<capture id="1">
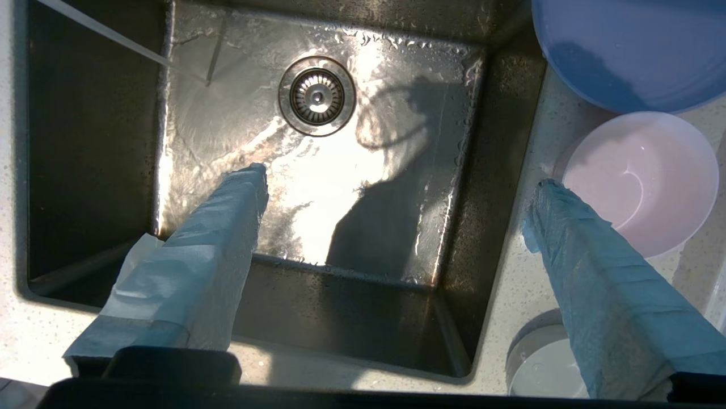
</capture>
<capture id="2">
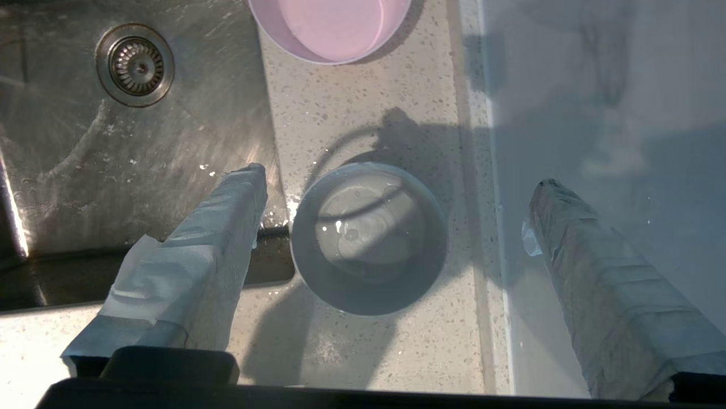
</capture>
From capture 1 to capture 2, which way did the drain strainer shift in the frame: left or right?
left
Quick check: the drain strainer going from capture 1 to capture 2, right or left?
left
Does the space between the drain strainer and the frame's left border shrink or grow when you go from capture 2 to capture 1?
grow
